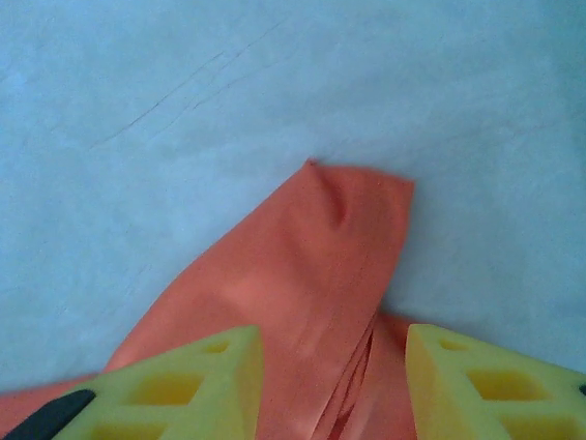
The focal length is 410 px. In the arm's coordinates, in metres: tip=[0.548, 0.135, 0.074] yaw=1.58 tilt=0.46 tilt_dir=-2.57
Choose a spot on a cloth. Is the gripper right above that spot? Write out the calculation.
Cloth: at (302, 269)
Going straight down, the gripper lands at: (365, 289)
Gap right in the image ≈ -0.021 m
Gap up in the image ≈ 0.006 m
Image right, in the arm's axes = (cos(yaw), sin(yaw)) = (cos(1.58), sin(1.58)) = (-0.009, 1.000)
Image up, in the arm's axes = (-sin(yaw), cos(yaw)) = (-1.000, -0.009)
Move = gap right · image right + gap up · image up = -0.021 · (-0.009, 1.000) + 0.006 · (-1.000, -0.009) = (-0.006, -0.021) m
Goal = tip + move = (0.548, 0.135) + (-0.006, -0.021) = (0.542, 0.114) m
Length of the move = √((-0.006)² + (-0.021)²) = 0.022 m
Lined up (within 0.02 m)? 0.022 ≥ 0.02, so no
